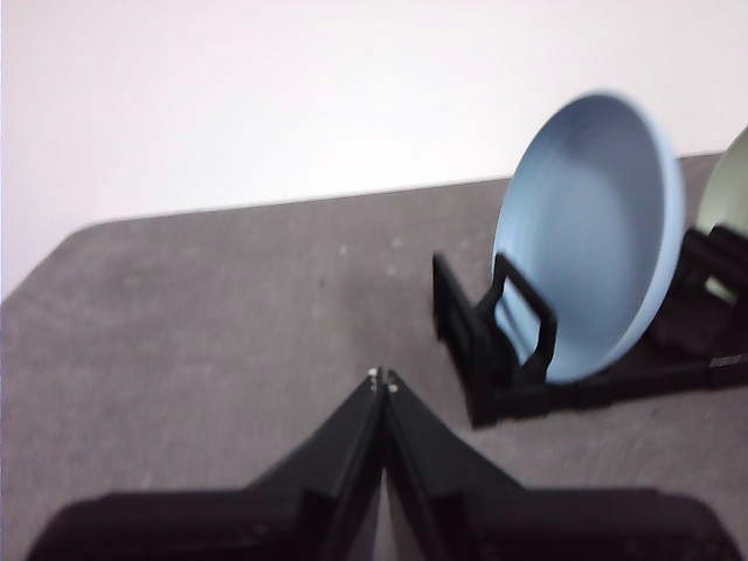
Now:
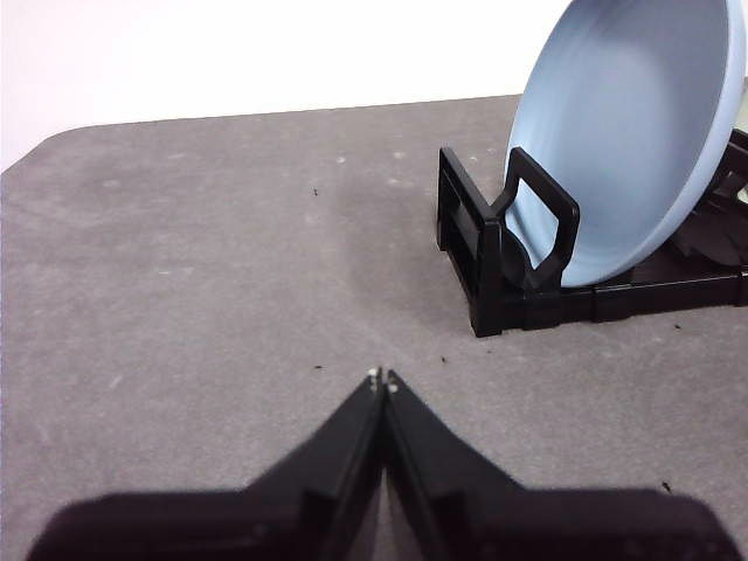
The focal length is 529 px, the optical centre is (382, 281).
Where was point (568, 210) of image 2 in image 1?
[547, 315]
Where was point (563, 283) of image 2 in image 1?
[548, 380]
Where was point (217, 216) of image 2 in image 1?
[232, 311]
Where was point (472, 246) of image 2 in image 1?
[464, 343]
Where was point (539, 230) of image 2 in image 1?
[525, 324]
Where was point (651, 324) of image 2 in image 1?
[631, 412]
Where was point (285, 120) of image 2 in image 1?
[291, 211]
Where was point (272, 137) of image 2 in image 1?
[280, 228]
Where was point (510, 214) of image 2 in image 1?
[499, 307]
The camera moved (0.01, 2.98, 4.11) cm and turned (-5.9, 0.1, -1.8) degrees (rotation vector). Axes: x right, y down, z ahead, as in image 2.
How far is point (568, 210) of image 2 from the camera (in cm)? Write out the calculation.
In image 1: (547, 315)
Lens distortion: small
Without the rotation = (547, 315) rotated by (5.9, -0.1, 1.8) degrees = (545, 266)
Shift in y = 266 - 210 = 56 px
Pixels from centre = 266 - 281 = -15 px
Depth = (focal length * move down - pixels from centre * move ahead) / shift = (529 * 2.98 - (-15) * 4.11) / 56 = (1576.42 - (-61.65)) / 56 = 1638.07 / 56 = 29.3 cm
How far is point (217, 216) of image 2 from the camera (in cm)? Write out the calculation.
In image 1: (232, 311)
Lens distortion: small
Without the rotation = (232, 311) rotated by (5.9, -0.1, 1.8) degrees = (231, 252)
Shift in y = 252 - 216 = 36 px
Pixels from centre = 252 - 281 = -29 px
Depth = (focal length * move down - pixels from centre * move ahead) / shift = (529 * 2.98 - (-29) * 4.11) / 36 = (1576.42 - (-119.19)) / 36 = 1695.61 / 36 = 47.1 cm
